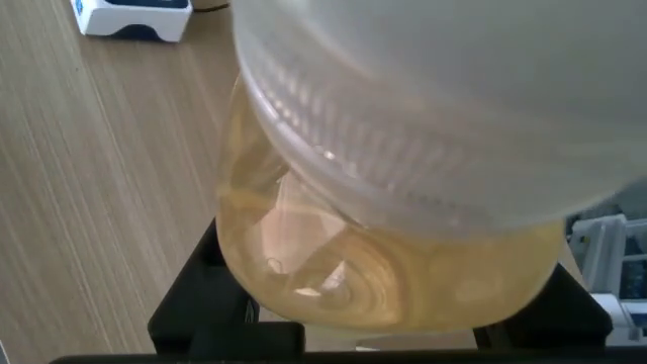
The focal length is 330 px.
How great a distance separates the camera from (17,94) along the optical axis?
32.0cm

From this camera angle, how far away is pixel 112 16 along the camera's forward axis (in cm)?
35.4

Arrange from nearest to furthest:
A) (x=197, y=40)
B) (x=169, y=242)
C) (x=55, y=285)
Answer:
1. (x=55, y=285)
2. (x=169, y=242)
3. (x=197, y=40)

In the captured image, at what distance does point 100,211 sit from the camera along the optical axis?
0.34m

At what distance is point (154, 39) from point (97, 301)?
0.31 meters

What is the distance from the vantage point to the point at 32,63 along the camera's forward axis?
335 mm

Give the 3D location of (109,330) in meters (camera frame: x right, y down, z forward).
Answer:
(-0.207, 0.147, 0.320)

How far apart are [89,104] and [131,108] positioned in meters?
0.04

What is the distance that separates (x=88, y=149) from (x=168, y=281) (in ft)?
0.54

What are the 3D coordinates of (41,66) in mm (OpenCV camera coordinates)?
(-290, -118, 339)

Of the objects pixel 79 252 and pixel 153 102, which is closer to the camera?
pixel 79 252

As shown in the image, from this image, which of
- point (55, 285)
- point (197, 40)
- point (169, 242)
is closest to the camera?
point (55, 285)

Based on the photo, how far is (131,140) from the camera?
0.38 meters

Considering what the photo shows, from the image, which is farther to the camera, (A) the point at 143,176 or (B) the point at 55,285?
(A) the point at 143,176

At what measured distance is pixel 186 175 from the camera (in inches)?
16.05

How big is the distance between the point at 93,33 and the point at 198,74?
125mm

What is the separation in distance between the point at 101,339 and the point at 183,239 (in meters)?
0.12

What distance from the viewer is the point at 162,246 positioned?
1.211 ft

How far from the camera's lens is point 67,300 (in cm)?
30.5

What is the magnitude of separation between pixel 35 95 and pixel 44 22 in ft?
0.29

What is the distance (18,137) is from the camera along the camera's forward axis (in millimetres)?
312

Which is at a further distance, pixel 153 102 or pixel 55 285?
pixel 153 102

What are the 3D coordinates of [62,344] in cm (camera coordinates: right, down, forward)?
(-23.4, 14.8, 29.5)
